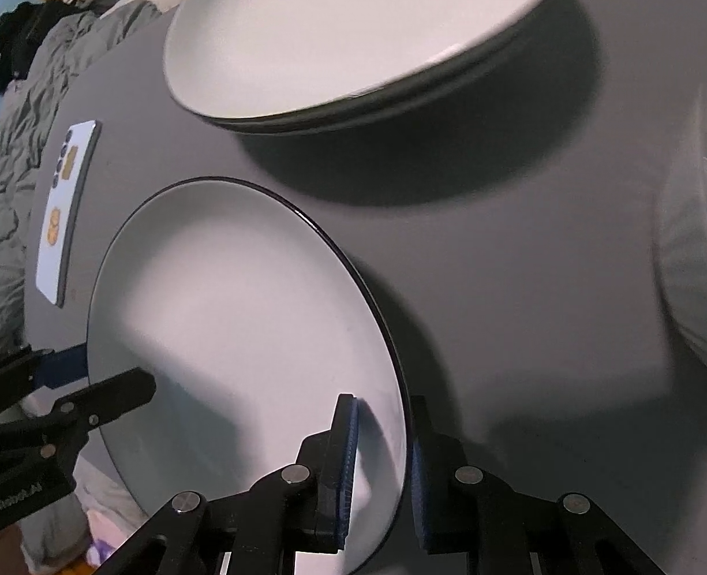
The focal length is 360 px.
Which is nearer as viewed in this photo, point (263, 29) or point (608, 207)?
point (608, 207)

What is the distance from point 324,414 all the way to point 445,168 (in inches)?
4.02

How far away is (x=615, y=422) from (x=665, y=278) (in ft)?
0.180

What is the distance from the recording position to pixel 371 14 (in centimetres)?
11.9

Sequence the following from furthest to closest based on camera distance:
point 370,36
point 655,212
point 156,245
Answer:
point 156,245 > point 370,36 > point 655,212

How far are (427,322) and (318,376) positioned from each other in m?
0.046

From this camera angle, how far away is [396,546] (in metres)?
0.123

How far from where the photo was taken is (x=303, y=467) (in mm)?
77

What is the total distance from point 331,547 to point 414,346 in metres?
0.077

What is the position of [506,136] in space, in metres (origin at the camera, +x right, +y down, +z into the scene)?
(0.054, -0.056, 0.113)

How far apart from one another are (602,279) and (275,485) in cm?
11.6

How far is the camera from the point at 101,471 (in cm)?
20.5

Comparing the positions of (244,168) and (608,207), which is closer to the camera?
(608,207)

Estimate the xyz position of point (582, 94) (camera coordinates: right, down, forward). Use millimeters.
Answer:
(84, -77, 101)

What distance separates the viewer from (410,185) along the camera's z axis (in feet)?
0.412

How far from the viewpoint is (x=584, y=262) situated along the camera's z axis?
0.336 feet

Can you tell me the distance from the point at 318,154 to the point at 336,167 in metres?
0.011

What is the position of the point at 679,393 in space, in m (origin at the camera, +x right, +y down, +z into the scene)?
(0.118, 0.035, 0.085)

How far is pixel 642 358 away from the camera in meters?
0.092

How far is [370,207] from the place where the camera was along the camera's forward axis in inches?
5.16

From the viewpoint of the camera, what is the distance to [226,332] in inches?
5.87

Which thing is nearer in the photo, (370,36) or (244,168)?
(370,36)

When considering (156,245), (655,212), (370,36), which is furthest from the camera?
(156,245)
